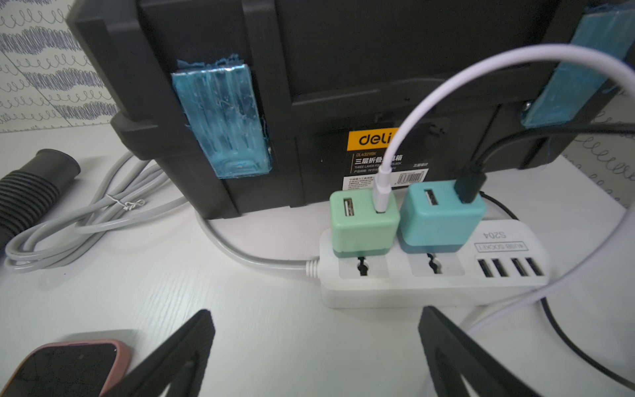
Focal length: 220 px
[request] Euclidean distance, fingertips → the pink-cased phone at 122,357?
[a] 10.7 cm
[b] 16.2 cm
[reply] b
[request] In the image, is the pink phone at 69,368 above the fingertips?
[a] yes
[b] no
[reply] b
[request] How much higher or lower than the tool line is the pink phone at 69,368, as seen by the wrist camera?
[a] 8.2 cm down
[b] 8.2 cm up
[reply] a
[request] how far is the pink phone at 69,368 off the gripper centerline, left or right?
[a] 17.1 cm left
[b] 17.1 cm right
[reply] a
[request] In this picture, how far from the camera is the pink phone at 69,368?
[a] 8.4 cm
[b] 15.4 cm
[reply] b
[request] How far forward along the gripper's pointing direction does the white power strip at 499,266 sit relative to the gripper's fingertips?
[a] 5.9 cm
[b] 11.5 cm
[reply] a
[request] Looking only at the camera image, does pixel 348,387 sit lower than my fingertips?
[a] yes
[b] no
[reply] a
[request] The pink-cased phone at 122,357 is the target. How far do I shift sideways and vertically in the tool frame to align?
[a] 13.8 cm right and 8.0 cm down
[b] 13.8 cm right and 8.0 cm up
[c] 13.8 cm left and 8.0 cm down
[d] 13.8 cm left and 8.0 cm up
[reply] c
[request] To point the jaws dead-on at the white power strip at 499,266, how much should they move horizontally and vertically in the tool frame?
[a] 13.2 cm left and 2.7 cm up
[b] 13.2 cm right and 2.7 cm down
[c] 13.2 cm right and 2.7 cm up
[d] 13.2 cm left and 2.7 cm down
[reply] b
